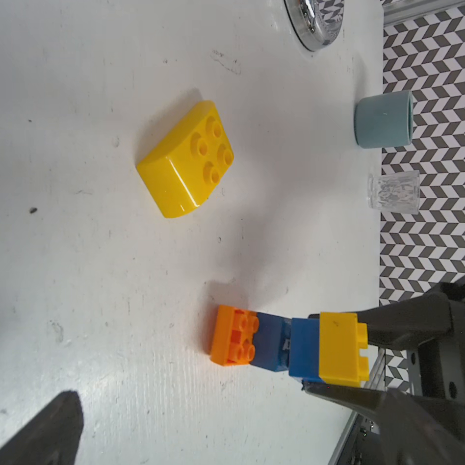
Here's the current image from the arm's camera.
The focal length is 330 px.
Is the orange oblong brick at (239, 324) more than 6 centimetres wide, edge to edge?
No
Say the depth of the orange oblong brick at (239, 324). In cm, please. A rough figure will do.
21
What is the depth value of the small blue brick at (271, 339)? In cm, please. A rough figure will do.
21
